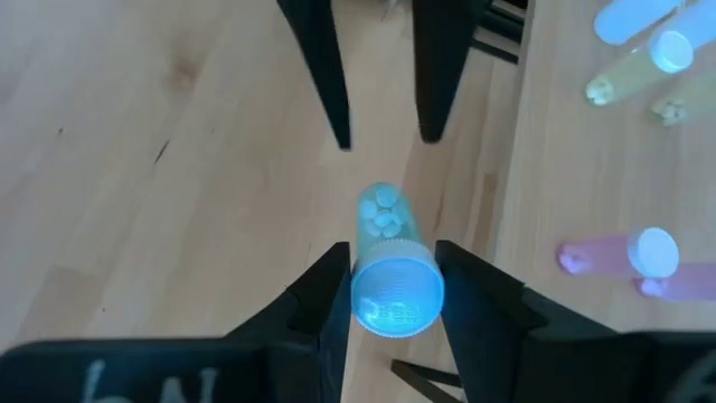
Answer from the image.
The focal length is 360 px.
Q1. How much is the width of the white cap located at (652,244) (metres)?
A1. 0.026 m

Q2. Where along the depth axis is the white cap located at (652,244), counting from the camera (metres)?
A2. 0.195 m

